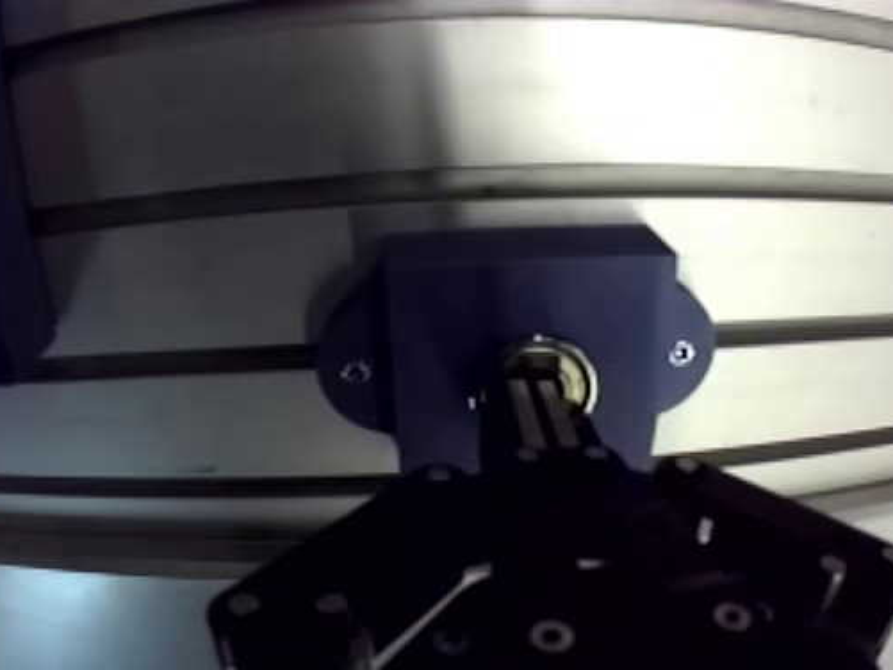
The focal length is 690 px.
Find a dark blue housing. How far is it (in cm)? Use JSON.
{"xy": [450, 312], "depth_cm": 17.1}
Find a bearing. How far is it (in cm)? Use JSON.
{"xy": [573, 371], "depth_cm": 17.3}
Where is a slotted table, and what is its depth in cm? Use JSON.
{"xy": [833, 159], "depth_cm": 17.3}
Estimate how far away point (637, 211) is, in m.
0.183
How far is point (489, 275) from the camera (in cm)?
16.7
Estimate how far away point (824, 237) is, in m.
0.186
